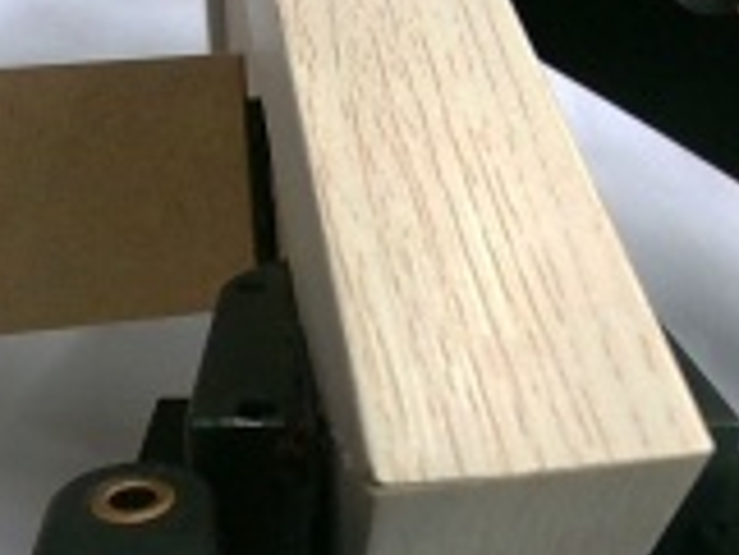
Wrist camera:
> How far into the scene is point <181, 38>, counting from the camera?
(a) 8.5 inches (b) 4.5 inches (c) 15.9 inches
c
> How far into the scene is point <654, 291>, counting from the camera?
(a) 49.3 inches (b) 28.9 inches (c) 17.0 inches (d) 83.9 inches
c
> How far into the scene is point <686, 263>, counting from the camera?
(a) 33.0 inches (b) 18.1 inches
b
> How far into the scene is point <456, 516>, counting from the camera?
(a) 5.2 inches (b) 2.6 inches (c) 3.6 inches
b
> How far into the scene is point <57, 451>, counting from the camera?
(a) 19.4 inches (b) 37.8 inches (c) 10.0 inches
c
